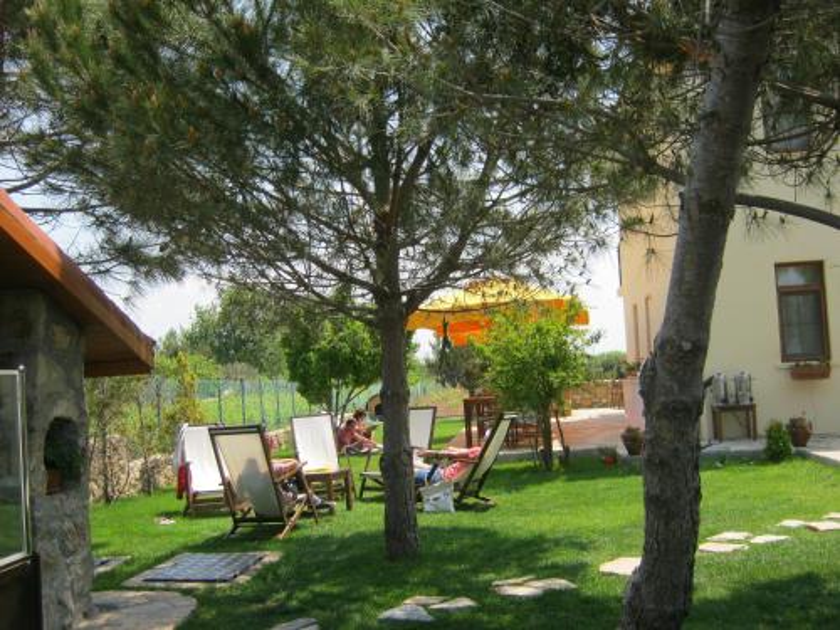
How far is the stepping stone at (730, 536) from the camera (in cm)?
718.8
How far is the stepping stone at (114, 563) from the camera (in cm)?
784.2
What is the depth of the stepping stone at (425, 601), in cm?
586.3
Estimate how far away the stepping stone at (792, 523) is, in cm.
753.9
